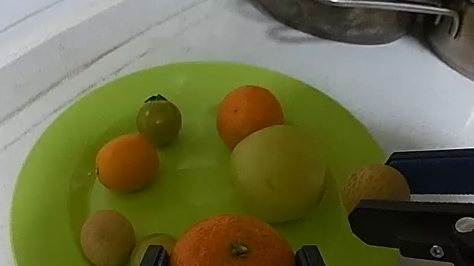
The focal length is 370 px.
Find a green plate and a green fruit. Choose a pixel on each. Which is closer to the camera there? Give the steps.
Green plate: at (55, 192), depth: about 19.6 cm
Green fruit: at (277, 168), depth: about 17.5 cm
Depths: 17.5 < 19.6
Closer to the camera: green fruit
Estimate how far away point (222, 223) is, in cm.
11.3
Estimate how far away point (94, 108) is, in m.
0.240
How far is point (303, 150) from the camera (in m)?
0.181
